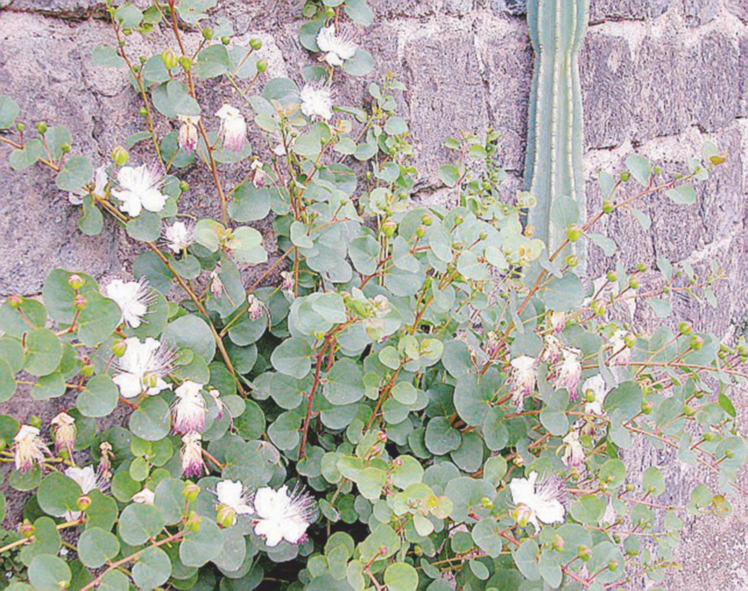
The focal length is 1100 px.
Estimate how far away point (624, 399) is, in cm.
115.2
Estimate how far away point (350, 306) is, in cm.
99.2
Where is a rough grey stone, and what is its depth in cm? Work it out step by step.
Position in the image: (442, 96)
Edge pixels: (435, 182), (448, 32)
Size in the image = √((448 − 435)² + (182 − 32)²) = 151 px
Real size ≈ 19.0 cm
Distance from the camera = focal length × real size ÷ size in the image = 1100 × 19.0 ÷ 151 = 138.4 cm
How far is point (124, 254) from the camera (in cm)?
113.3
